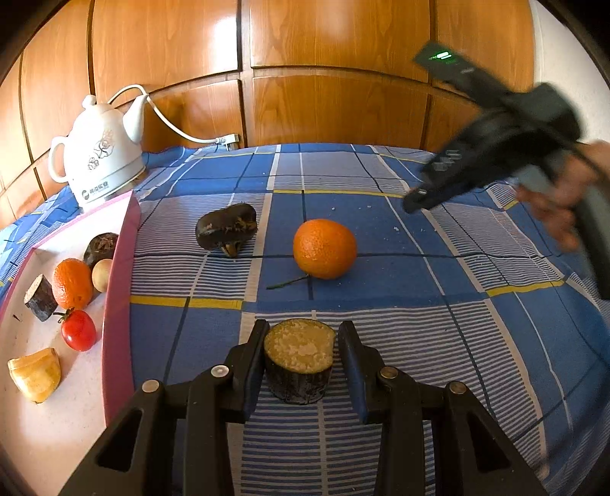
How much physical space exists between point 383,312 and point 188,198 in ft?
0.774

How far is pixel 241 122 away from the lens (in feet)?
1.294

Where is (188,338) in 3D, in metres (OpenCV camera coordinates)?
(-0.065, 0.041, 0.117)

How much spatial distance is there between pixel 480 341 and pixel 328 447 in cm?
11.3

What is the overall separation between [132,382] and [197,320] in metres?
0.056

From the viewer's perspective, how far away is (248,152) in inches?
14.74

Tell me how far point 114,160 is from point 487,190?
0.595m

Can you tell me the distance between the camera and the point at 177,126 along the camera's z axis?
37.7cm

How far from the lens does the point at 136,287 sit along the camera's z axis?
14.2cm

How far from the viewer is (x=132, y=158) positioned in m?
0.279

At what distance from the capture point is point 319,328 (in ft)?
0.340

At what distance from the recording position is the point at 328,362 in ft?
0.293

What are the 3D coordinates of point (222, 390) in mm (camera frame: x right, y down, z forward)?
(-27, 41, 66)

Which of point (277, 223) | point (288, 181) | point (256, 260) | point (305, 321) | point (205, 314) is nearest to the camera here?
point (305, 321)

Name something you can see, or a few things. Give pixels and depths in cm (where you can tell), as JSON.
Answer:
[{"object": "tomato", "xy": [79, 330]}, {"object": "yellow wedge", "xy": [35, 374]}, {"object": "pink-rimmed white tray", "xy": [118, 267], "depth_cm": 12.3}, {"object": "white kettle", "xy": [101, 157]}, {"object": "dark shrivelled fruit", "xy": [227, 229], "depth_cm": 14.8}]

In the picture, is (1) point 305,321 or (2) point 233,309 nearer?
(1) point 305,321

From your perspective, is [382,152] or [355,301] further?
[382,152]

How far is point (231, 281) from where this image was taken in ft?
0.499
